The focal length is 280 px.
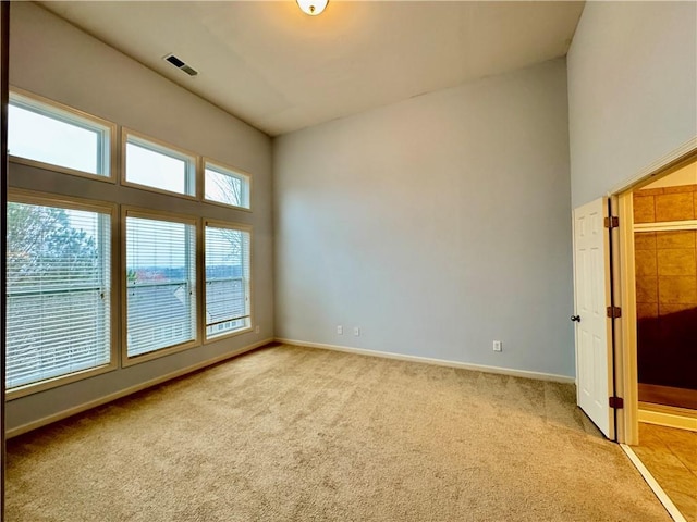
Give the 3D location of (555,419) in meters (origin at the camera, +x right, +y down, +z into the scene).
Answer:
(1.84, 1.40, 2.45)

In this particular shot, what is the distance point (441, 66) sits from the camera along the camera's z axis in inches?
131

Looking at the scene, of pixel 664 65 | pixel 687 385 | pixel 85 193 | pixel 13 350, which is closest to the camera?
pixel 664 65

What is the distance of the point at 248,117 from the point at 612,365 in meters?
5.27

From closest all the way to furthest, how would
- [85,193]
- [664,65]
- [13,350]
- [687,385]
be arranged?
[664,65]
[13,350]
[85,193]
[687,385]

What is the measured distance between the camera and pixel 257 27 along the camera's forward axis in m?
2.72

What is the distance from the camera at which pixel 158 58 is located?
308cm

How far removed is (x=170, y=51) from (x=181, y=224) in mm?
1904

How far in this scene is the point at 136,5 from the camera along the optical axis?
8.07 ft

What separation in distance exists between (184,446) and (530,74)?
17.0 feet

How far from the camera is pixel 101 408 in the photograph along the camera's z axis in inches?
106

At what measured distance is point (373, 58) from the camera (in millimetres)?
3158

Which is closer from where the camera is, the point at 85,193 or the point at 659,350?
the point at 85,193

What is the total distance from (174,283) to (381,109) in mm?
3780

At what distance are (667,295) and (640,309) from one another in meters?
0.30

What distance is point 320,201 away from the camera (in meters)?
4.62

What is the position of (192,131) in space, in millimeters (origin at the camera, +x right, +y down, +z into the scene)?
(-2091, -1742, 3709)

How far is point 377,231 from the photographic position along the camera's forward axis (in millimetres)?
4199

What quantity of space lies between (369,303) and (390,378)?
1197 millimetres

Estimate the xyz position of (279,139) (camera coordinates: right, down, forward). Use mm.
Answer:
(-1249, -2192, 5004)

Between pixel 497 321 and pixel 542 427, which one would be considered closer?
pixel 542 427

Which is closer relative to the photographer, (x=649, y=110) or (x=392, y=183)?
(x=649, y=110)

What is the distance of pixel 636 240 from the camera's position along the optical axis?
11.3 ft
